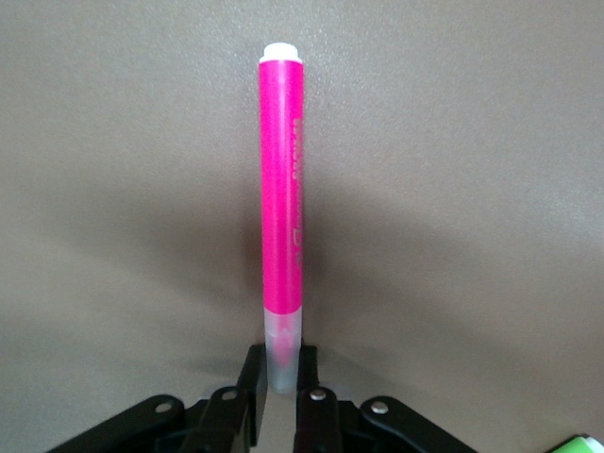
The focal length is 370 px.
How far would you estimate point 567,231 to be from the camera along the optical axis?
151 mm

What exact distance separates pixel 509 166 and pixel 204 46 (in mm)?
123

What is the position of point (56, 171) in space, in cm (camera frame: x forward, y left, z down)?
(13.4, 9.2, -2.2)

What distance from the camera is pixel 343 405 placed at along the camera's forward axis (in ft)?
0.40

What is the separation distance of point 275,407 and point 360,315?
5.7 cm

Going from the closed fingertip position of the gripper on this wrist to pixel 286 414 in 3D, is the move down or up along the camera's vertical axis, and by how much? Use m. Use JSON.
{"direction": "down", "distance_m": 0.021}

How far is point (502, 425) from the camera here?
17.2 centimetres

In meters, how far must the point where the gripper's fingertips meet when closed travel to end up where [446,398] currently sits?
0.08

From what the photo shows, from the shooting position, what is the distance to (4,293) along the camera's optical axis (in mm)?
143

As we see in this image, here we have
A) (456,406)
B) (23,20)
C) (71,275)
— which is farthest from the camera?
(456,406)

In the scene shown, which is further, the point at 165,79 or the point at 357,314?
the point at 357,314

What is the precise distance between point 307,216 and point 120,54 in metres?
0.09

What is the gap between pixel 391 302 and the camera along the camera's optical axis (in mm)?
154

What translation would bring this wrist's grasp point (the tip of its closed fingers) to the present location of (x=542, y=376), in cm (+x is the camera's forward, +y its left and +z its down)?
(0.3, -12.0, 0.5)

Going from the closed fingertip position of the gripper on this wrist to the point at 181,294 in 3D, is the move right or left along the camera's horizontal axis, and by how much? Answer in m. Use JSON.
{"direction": "left", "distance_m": 0.040}

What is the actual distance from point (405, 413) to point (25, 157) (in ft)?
0.51

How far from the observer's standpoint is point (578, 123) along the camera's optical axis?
141mm

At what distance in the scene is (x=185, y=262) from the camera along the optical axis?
145mm

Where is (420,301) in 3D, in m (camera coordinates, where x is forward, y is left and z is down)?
(0.155, -0.049, 0.030)

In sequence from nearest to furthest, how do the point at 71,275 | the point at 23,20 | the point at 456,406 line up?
the point at 23,20, the point at 71,275, the point at 456,406

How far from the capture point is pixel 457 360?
0.16m

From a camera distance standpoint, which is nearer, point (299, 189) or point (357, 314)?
point (299, 189)

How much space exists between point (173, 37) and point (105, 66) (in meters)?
0.03

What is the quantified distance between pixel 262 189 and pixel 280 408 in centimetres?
10.0

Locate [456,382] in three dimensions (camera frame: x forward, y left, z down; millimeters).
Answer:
(165, -69, 69)

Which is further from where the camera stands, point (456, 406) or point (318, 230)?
point (456, 406)

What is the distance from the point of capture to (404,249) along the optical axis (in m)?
0.15
